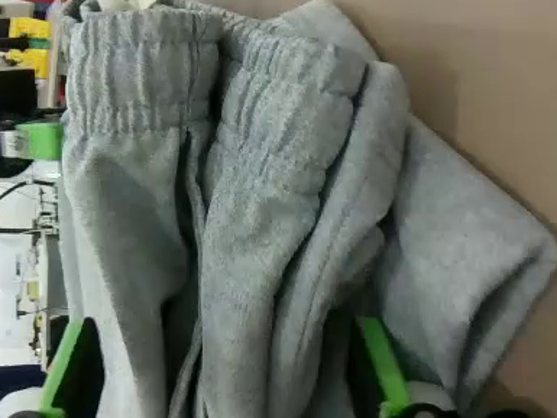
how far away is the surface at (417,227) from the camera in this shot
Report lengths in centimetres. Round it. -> 12 cm from the camera.
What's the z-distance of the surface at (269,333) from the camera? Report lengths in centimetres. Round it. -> Roughly 12 cm from the viewpoint.
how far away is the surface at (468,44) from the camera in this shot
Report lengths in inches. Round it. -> Maybe 5 in.
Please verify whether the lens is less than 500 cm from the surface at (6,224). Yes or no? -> yes
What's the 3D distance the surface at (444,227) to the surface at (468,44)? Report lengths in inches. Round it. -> Roughly 2 in.
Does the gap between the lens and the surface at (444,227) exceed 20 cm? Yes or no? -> no
